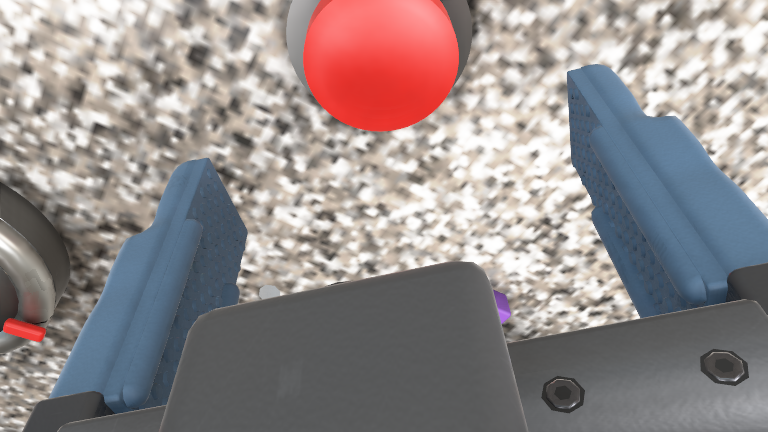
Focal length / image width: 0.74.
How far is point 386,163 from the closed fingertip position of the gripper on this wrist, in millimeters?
108

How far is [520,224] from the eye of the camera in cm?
29.1

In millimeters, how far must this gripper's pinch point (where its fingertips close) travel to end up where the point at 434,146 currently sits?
106

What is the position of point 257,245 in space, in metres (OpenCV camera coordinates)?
(-0.065, 0.015, 0.294)

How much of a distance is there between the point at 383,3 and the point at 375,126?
0.05 m

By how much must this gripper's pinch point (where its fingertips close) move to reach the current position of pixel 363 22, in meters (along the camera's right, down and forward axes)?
(-0.009, -0.049, 0.036)

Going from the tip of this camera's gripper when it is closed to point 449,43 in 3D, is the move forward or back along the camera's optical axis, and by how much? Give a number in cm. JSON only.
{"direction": "forward", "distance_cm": 4.4}

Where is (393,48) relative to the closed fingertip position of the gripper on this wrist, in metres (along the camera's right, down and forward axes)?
(0.001, -0.042, 0.042)

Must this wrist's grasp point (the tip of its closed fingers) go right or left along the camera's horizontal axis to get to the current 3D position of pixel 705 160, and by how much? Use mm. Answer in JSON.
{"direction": "right", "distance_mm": 56}

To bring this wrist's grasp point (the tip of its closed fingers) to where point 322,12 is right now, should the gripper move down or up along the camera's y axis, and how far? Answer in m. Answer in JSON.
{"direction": "up", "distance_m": 0.053}

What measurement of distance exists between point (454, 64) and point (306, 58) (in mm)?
53

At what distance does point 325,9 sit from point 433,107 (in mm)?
53

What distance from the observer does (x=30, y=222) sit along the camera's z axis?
0.880ft

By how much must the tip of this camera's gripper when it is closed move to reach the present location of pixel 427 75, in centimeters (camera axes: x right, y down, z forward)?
(1.3, -3.5, 4.9)

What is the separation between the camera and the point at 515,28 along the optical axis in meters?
0.23

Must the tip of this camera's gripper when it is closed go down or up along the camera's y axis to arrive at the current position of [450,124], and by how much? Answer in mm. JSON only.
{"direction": "up", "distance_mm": 25}

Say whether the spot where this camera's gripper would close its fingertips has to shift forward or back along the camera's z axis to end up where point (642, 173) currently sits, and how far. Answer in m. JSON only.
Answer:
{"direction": "back", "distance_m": 0.051}

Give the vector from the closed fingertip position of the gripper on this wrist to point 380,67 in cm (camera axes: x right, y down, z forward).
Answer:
(-0.4, -3.7, 4.6)

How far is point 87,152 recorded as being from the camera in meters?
0.26

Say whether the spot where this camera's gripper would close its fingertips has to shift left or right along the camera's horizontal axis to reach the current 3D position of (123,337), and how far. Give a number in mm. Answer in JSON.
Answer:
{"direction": "left", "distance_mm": 51}
